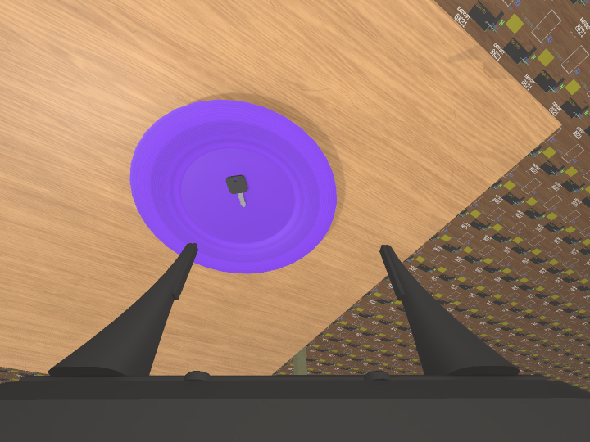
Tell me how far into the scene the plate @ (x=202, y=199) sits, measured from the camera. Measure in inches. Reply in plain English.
Roughly 13.1 inches from the viewpoint.
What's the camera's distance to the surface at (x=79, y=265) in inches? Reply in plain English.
Depth: 15.9 inches.
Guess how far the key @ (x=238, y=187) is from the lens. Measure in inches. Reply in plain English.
I'd estimate 12.6 inches.
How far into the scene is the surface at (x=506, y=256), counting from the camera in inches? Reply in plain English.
The camera is 55.9 inches from the surface at (x=506, y=256).
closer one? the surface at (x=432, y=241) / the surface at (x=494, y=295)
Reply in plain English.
Closer: the surface at (x=432, y=241)
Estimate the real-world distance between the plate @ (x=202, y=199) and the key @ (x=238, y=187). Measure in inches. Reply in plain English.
I'd say 2.1 inches.
